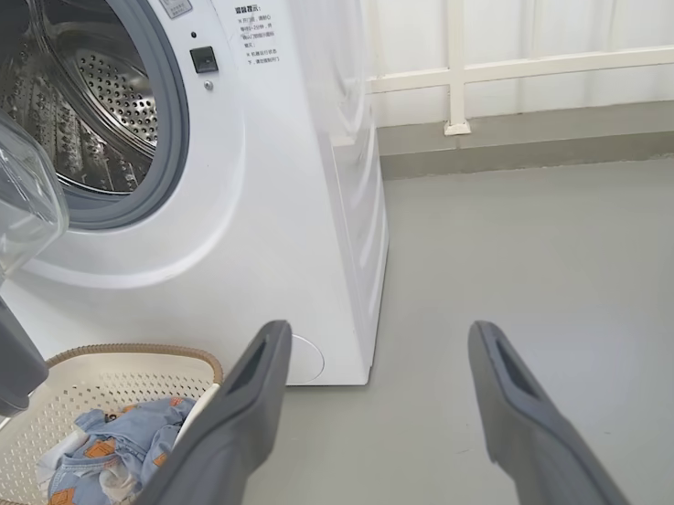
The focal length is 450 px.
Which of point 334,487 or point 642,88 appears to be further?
point 642,88

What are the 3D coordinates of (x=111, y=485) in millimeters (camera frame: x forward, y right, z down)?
(514, -254, 262)

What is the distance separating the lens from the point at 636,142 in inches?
42.36

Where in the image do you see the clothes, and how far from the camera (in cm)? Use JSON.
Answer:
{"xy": [113, 445], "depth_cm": 54.2}

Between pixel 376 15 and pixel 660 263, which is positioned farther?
pixel 376 15

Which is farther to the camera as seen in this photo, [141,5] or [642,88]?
[642,88]

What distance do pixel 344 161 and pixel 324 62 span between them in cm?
11.2

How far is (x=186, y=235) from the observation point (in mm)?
535

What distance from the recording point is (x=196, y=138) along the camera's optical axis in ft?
1.520

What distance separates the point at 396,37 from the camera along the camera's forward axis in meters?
1.125

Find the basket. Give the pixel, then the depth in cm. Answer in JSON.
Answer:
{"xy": [127, 352], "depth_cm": 61.7}

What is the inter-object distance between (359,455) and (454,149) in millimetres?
841

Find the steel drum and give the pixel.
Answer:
[80,89]

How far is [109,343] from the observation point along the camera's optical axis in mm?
648

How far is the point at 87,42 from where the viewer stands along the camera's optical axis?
69.4cm

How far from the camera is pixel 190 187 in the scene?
499 mm

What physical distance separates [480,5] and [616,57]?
344 millimetres

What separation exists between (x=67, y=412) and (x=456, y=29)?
1083 mm

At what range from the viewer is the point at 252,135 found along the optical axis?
43.1 cm

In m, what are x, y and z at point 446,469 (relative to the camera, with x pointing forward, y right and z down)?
(0.518, 0.128, 0.254)
